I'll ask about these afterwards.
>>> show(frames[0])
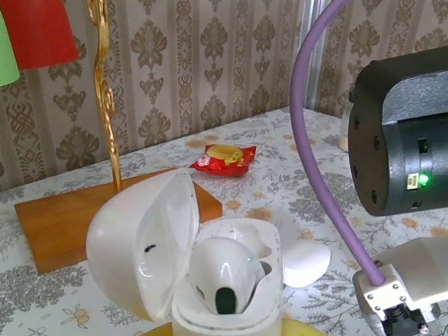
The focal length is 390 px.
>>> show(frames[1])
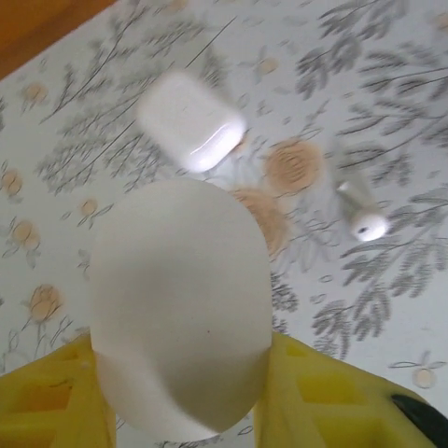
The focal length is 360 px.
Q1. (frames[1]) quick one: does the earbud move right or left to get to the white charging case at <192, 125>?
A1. Left.

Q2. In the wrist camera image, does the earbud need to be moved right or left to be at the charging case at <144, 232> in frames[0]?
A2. Left.

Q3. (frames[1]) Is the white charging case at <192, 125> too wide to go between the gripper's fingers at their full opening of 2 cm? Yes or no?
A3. Yes.

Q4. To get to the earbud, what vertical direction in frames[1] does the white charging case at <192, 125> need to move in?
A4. Down.

